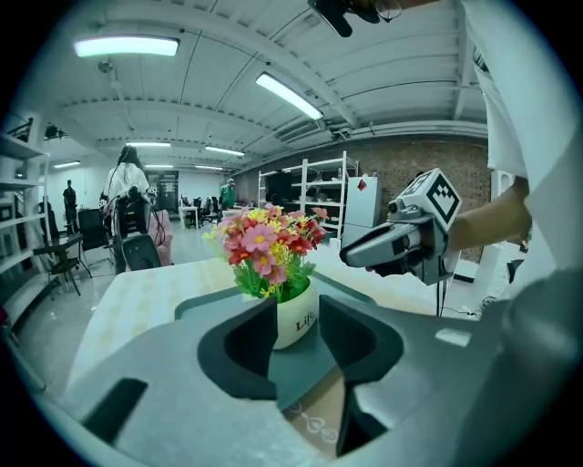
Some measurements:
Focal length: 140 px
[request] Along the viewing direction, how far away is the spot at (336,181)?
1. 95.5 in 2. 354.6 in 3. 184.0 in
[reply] 1
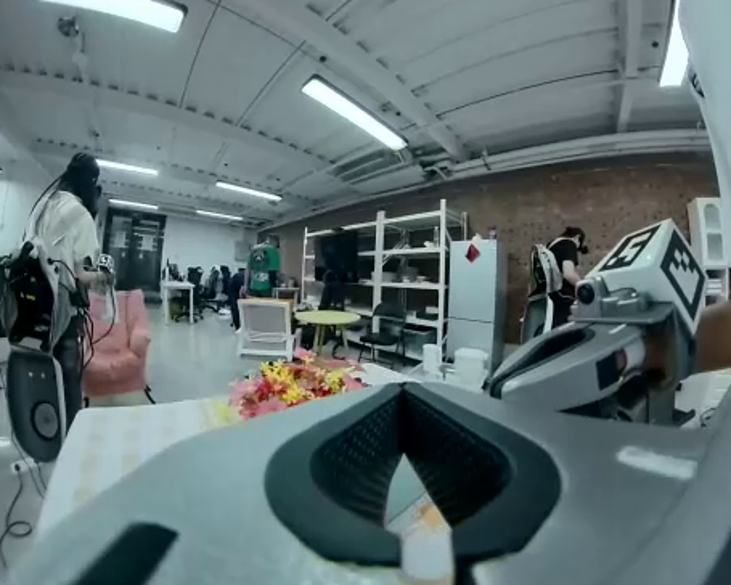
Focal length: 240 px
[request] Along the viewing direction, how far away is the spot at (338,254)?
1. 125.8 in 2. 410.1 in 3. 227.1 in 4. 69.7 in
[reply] 1
